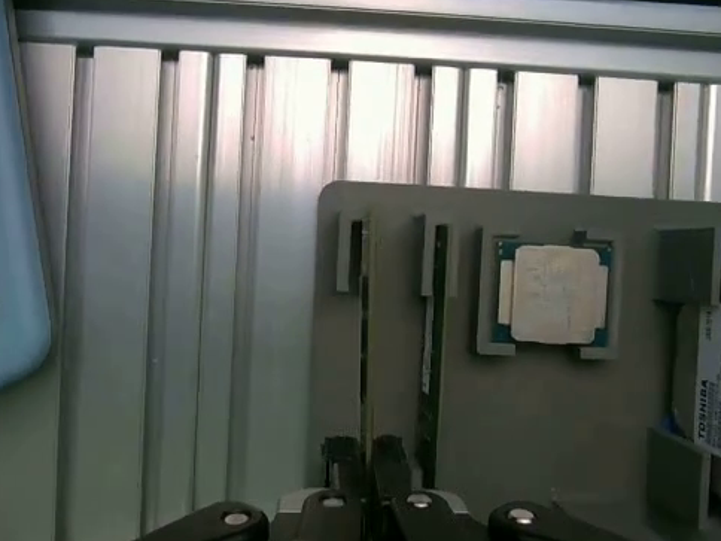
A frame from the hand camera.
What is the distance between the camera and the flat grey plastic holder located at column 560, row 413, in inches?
10.8 in

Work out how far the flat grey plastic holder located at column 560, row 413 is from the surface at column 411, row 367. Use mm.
73 mm

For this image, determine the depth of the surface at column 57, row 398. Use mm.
265 mm

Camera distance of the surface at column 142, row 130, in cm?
26.7 cm

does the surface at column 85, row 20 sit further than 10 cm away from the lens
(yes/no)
yes

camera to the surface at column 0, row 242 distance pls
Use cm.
23.2 cm

